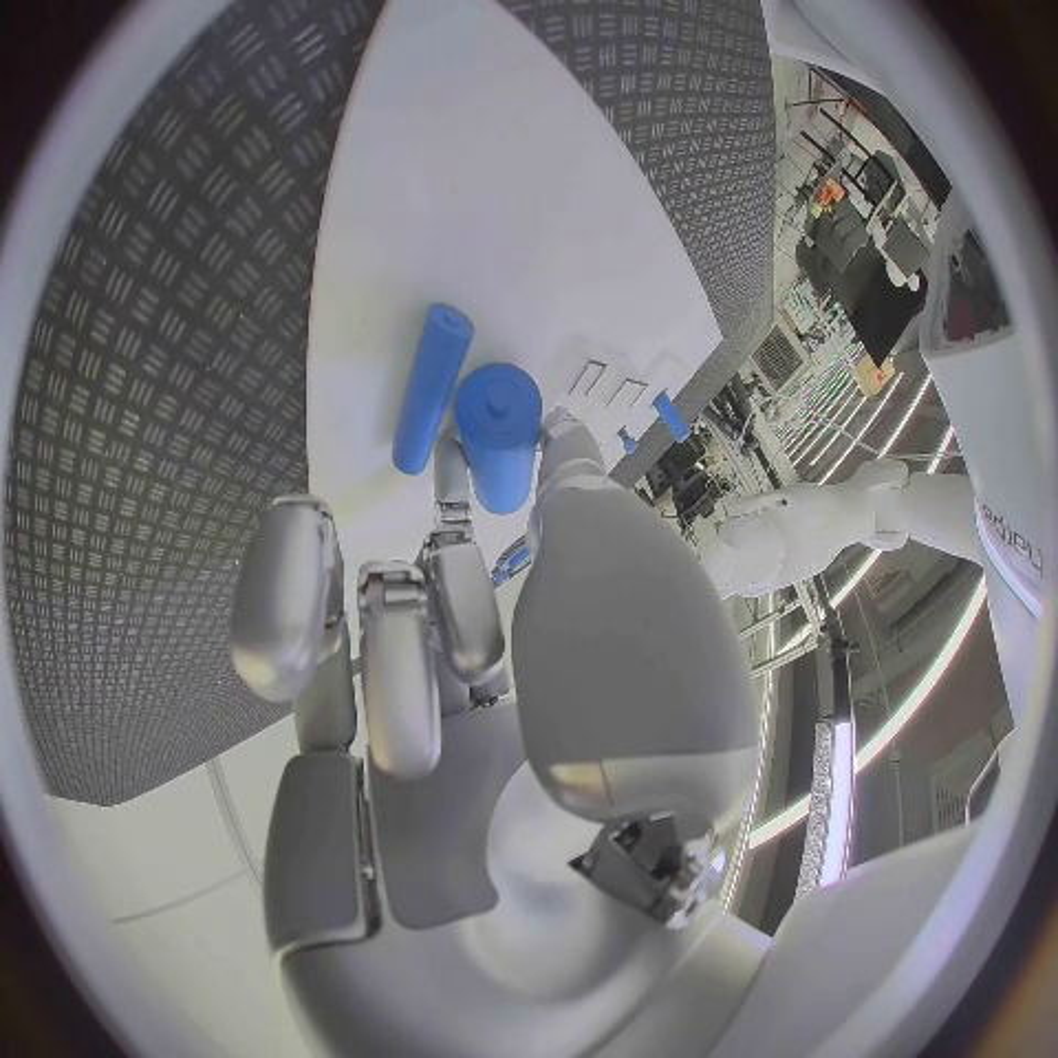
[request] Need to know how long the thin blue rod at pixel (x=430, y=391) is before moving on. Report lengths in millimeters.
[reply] 48 mm
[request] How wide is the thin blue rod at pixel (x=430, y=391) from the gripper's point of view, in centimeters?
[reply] 1.3 cm
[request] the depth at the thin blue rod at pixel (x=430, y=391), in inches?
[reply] 3.2 in
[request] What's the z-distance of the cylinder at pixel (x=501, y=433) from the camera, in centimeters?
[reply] 10.7 cm
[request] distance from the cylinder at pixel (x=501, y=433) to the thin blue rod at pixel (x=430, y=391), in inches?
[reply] 1.3 in
